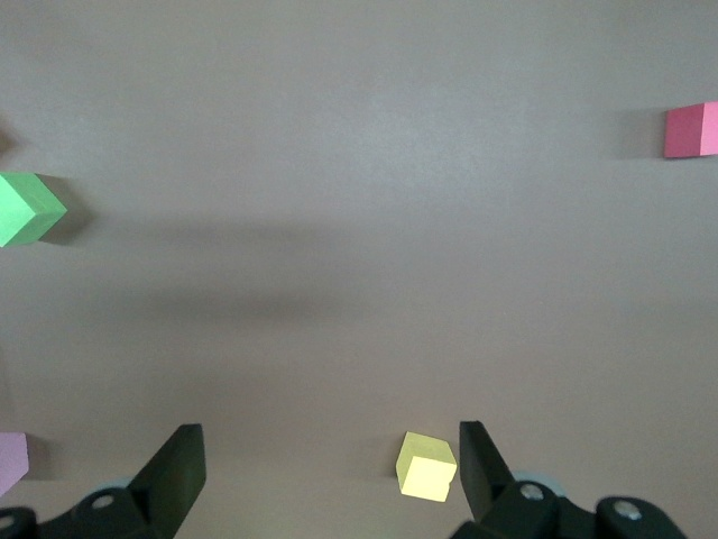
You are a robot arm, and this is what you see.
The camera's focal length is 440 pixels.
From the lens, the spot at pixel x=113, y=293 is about fifty-seven centimetres away.
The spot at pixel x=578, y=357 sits sixty-one centimetres from the camera.
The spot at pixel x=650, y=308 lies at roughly sixty centimetres from the camera.
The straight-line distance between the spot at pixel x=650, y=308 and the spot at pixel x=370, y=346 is thirty-nine centimetres.
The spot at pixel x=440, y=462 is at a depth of fifty-seven centimetres.
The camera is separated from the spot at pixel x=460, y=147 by fifty-five centimetres.
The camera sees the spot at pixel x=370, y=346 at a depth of sixty centimetres.
